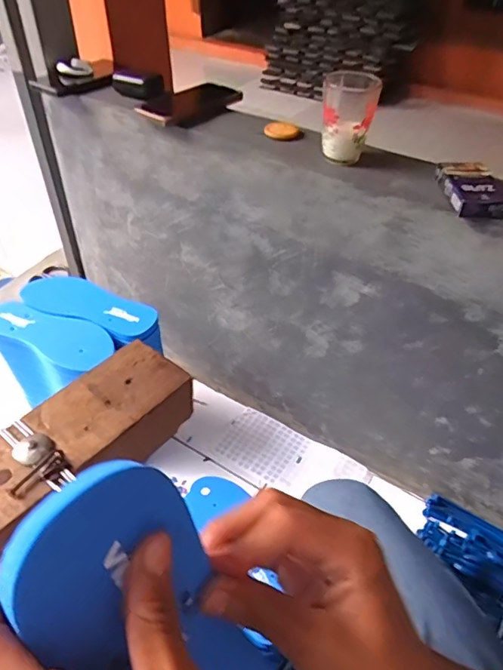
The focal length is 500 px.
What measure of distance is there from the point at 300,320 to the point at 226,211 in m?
0.201

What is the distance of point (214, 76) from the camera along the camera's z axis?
7.584 feet

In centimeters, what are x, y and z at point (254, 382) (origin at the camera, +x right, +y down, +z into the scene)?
(0.6, 8.9, 93.7)

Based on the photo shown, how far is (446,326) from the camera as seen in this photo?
2.073ft

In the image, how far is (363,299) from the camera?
686 mm

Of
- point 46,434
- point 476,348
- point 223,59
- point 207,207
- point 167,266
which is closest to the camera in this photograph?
point 46,434

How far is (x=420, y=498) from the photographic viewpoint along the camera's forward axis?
2.752 feet

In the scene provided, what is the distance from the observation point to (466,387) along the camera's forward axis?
0.669 m

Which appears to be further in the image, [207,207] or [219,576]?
[207,207]

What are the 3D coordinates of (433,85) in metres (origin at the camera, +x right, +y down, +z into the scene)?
(0.722, -0.993, 1.982)

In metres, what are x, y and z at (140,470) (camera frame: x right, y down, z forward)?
(-0.043, 0.053, 0.195)

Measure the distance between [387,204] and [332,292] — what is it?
0.164 meters

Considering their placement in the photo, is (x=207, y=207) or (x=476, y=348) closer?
(x=476, y=348)

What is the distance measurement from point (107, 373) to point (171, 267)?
0.583 m

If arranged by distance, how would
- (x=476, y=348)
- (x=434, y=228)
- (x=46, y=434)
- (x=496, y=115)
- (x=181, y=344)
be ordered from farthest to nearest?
(x=496, y=115) → (x=181, y=344) → (x=476, y=348) → (x=434, y=228) → (x=46, y=434)

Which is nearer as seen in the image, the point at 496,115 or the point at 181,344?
the point at 181,344

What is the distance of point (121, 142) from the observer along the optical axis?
777mm

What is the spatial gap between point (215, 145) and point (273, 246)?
15.8cm

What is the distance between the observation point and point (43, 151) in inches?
36.70

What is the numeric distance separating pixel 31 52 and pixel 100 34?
20.3cm

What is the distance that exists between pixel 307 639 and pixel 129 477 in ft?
0.356

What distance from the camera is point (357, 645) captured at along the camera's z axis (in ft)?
0.716

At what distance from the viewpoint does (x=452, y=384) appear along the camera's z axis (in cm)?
67.9
